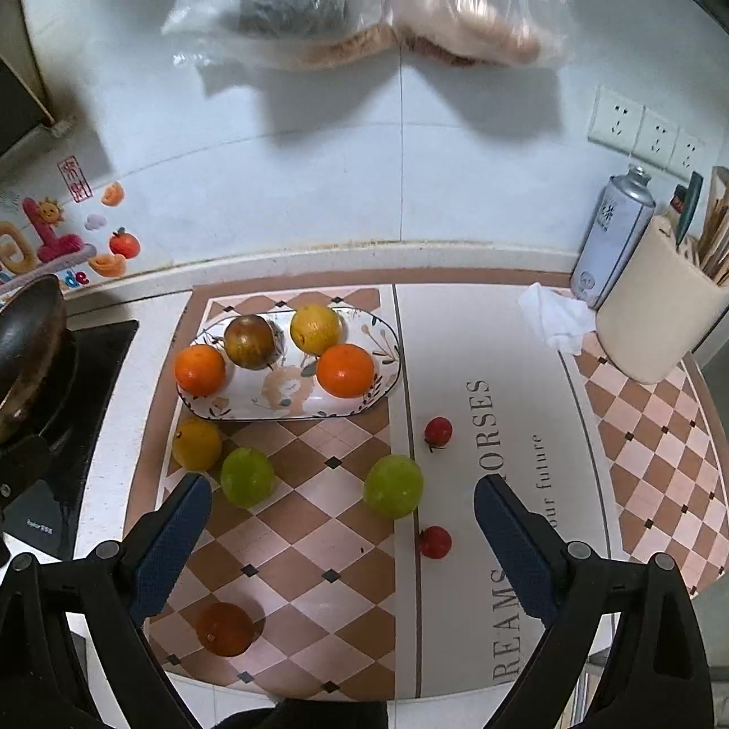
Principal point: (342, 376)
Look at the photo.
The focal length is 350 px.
- Locate the white tissue in 3D relative to the camera. Output x, y, z in millimeters, where the axes are x right, y up, z backward.
= 311, 87, -420
